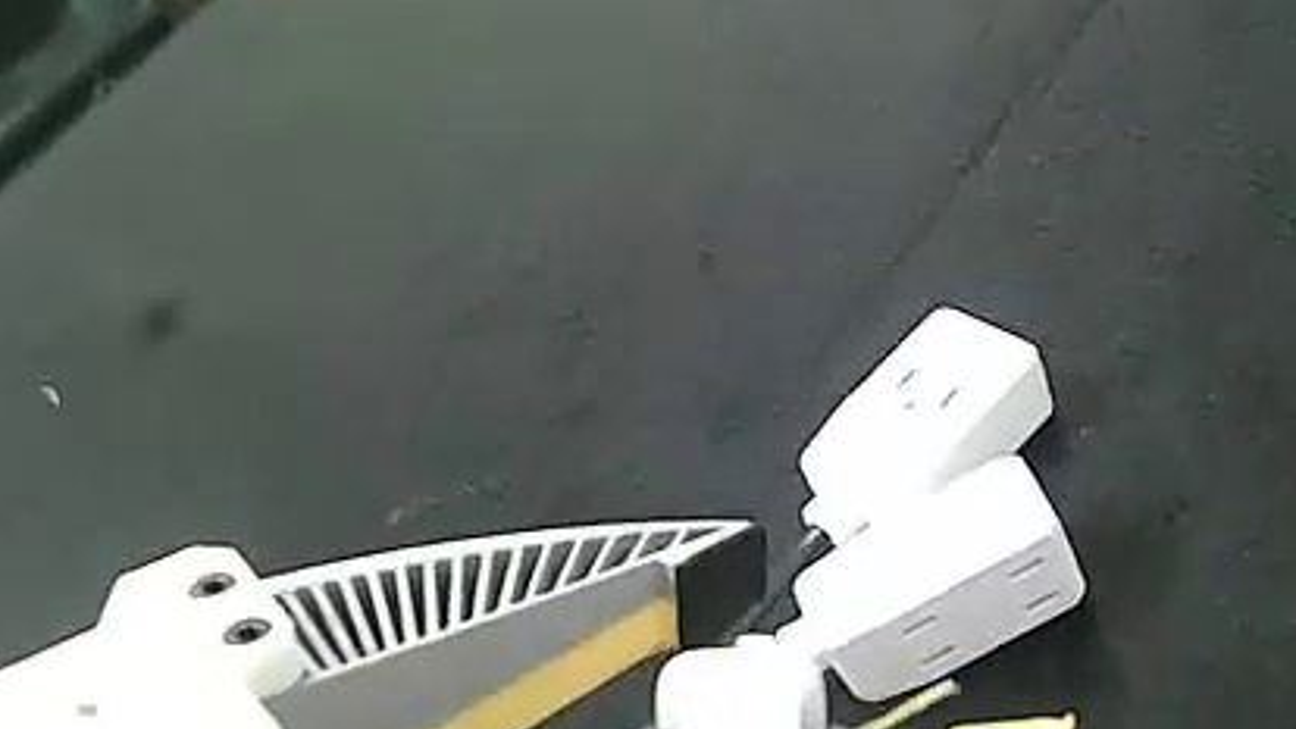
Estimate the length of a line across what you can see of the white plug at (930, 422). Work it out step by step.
Physical span ≈ 5.6 cm
Opposite edges: (823, 529), (1016, 337)
Apparent span = √((1016 - 823)² + (529 - 337)²) = 272 px
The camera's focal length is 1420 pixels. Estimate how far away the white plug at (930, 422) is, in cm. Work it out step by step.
Depth = focal length × physical span / apparent span = 1420 × 5.6 / 272 = 29.2 cm
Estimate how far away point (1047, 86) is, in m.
0.352
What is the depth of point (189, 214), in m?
0.459
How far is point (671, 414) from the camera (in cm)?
33.3
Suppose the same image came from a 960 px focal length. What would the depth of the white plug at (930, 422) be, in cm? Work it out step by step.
Depth = focal length × physical span / apparent span = 960 × 5.6 / 272 = 19.8 cm
